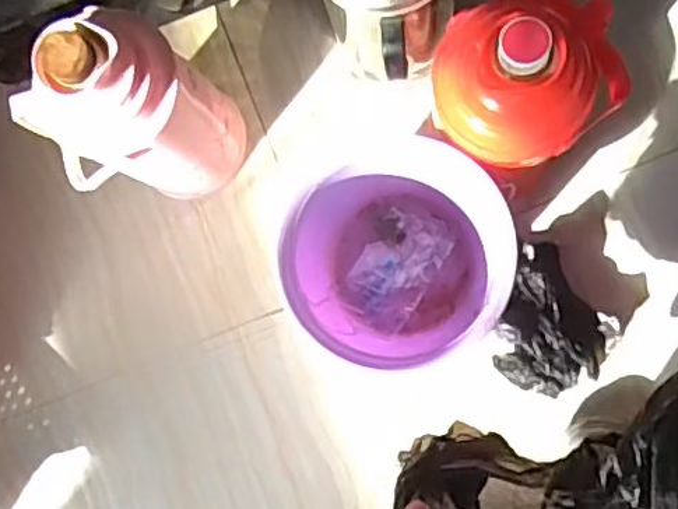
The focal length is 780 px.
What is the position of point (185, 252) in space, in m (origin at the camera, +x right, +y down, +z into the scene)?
(-0.214, -0.003, 1.090)

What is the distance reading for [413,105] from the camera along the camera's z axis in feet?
3.230

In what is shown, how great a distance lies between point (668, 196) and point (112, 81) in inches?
27.75

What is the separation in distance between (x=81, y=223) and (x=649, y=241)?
0.766 metres

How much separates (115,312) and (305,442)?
1.055 feet

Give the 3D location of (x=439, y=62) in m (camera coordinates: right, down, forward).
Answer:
(0.095, -0.182, 0.744)

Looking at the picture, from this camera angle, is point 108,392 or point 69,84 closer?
point 69,84

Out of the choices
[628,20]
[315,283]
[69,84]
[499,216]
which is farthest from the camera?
[628,20]

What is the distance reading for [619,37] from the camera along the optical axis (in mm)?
1037

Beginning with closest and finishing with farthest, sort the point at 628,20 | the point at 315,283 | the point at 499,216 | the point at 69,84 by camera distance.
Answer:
the point at 69,84 → the point at 499,216 → the point at 315,283 → the point at 628,20

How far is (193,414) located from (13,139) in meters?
0.457

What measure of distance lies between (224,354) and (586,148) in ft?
1.825

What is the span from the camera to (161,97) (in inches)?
30.58

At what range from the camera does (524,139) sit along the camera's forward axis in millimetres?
740

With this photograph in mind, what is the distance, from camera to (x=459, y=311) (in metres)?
1.026

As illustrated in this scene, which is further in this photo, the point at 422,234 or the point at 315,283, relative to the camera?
the point at 422,234

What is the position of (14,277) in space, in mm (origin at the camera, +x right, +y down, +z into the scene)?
(-460, 33, 1112)

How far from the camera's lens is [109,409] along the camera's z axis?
108.5 cm

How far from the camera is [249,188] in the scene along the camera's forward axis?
1.073m

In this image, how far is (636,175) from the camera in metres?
1.022

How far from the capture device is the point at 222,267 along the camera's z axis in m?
1.080

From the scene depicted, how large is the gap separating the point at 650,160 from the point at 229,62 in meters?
0.580

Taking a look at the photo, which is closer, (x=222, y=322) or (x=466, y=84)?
(x=466, y=84)
